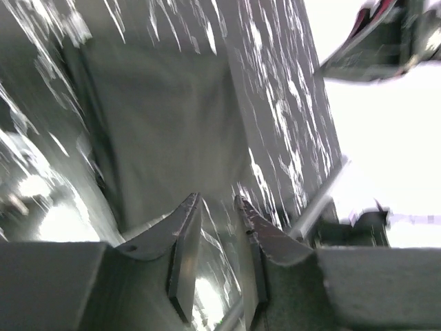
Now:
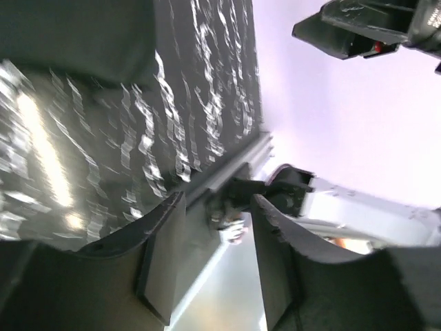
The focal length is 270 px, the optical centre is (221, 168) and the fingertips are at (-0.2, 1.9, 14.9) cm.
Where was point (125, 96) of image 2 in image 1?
[233, 190]
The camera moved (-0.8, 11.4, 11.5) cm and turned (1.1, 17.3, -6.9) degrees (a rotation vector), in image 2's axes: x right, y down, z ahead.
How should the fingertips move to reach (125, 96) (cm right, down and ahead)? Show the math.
In image 1: (233, 190)
Lens distortion: small
Without the rotation = (233, 190) rotated by (-1.1, -17.3, 6.9) degrees = (147, 192)
Shift in y = 192 - 96 = 96 px
Pixels from centre = 192 - 168 = 24 px
Depth = (focal length × move down - pixels from centre × move ahead) / shift = (270 × 11.4 - 24 × 11.5) / 96 = (3078 - 276) / 96 = 2802 / 96 = 29.2 cm
Right of the camera = (x - centre x) × depth / focal length = (125 - 221) × 29.2 / 270 = -10.4 cm
Down from the camera = (y - centre y) × depth / focal length = (96 - 168) × 29.2 / 270 = -7.8 cm
From the fingertips = (right, down, depth) - fingertips = (-10.4, -7.8, 29.2) - (-0.2, 1.9, 14.9) = (-10.2, -9.7, 14.3) cm
If I closed now, would that point be between the fingertips? no
